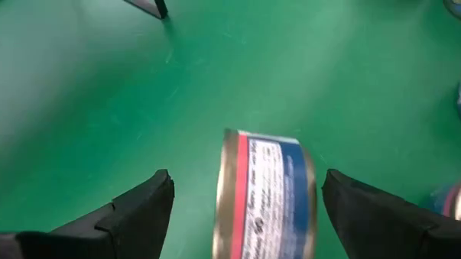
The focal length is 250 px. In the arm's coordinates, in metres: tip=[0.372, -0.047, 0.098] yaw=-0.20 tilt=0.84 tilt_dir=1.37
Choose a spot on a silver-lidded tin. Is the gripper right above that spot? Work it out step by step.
Silver-lidded tin: at (265, 202)
Going straight down, the gripper lands at: (247, 182)
Gap right in the image: about 0.008 m
Gap up in the image: about -0.009 m
Image right, in the arm's axes = (cos(yaw), sin(yaw)) = (cos(-0.20), sin(-0.20)) = (0.980, -0.199)
Image up, in the arm's axes = (-sin(yaw), cos(yaw)) = (0.199, 0.980)
Move = gap right * image right + gap up * image up = 0.008 * (0.980, -0.199) + (-0.009) * (0.199, 0.980) = (0.006, -0.010) m
Target = tip + move = (0.372, -0.047) + (0.006, -0.010) = (0.378, -0.057) m
Distance to move = sqrt(0.006^2 + (-0.010)^2) = 0.012 m
Lined up (within 0.02 m)? 0.012 < 0.02, so yes
